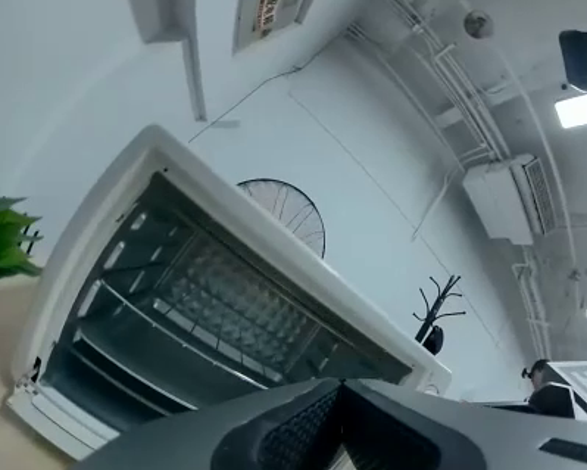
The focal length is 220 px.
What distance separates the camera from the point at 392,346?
19.3 centimetres

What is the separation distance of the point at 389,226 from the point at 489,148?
1327 mm

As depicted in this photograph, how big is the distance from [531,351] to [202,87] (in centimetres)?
633.0

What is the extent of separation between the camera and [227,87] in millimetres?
1281

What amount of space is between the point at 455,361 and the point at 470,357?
1.079 ft

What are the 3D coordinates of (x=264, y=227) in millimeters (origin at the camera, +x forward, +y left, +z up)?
(168, 22, 6)

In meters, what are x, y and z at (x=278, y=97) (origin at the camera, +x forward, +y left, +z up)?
(1.649, 0.147, 1.065)

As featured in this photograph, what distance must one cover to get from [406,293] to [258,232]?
204.1 centimetres

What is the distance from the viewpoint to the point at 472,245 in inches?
81.35

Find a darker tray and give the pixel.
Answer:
(112, 363)

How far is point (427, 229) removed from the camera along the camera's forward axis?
6.267 feet

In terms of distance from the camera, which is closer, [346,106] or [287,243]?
[287,243]

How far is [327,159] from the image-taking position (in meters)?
1.714

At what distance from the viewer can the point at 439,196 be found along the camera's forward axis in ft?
6.339

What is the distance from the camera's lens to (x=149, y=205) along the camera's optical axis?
0.183 metres

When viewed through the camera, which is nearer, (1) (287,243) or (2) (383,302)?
(1) (287,243)

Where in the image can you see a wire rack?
(215, 295)

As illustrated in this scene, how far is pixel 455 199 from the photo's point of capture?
2.020 metres
